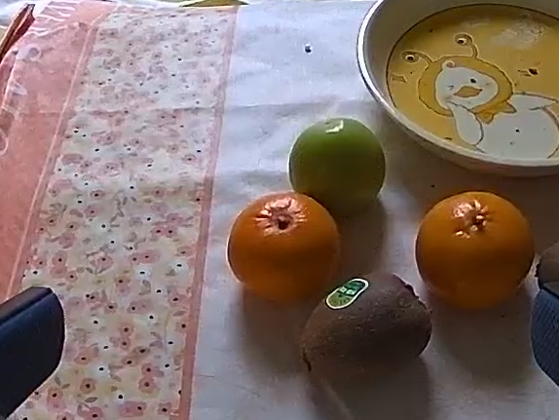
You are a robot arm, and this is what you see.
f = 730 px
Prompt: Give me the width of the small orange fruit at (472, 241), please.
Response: Approximately 2.3 inches.

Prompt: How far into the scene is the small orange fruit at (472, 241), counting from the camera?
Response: Approximately 13.4 inches.

